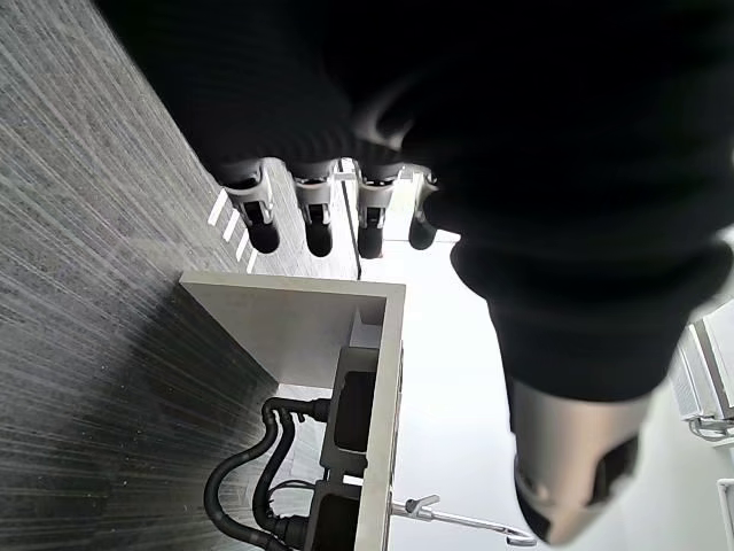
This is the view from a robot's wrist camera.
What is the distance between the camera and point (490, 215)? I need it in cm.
about 6.7 cm
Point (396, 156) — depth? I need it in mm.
about 99 mm
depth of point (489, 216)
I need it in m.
about 0.068 m
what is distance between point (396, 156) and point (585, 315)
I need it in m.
about 0.063 m
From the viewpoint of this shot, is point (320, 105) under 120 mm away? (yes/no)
yes
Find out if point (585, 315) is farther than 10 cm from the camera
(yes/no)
no
